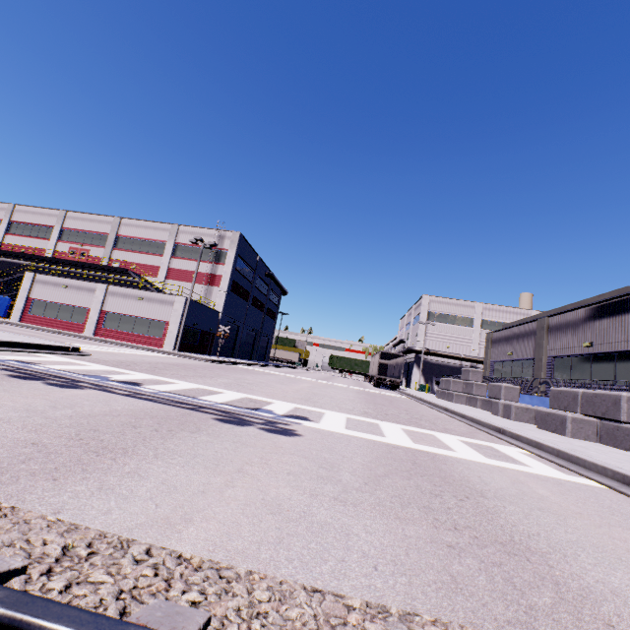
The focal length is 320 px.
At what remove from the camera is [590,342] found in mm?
15812

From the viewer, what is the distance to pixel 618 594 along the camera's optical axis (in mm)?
2189

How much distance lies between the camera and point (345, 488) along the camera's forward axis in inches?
127

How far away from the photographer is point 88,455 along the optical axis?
2.91 m

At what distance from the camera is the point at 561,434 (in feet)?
37.9

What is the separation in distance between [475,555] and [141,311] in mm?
31656

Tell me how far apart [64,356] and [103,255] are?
35.1 meters

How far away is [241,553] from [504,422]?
13981 mm

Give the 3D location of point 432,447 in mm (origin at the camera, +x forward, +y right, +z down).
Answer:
(6285, 2347, 2642)

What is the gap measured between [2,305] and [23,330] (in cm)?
1301

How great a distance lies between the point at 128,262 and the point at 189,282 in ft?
28.3

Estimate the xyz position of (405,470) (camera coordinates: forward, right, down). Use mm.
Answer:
(4316, 1234, 2124)

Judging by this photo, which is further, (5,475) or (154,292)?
(154,292)

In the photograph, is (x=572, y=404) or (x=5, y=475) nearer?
(x=5, y=475)

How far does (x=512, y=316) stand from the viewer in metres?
48.2

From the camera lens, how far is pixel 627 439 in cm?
999

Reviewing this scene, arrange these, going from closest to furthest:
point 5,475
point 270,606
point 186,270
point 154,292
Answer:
point 270,606, point 5,475, point 154,292, point 186,270

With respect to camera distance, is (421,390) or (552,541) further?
(421,390)

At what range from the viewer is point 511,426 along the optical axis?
1148 centimetres

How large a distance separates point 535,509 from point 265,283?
161 feet

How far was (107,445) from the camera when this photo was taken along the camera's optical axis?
128 inches

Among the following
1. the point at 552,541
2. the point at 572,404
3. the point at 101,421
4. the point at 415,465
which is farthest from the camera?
the point at 572,404

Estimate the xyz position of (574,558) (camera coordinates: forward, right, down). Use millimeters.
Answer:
(2602, 2142, 2012)
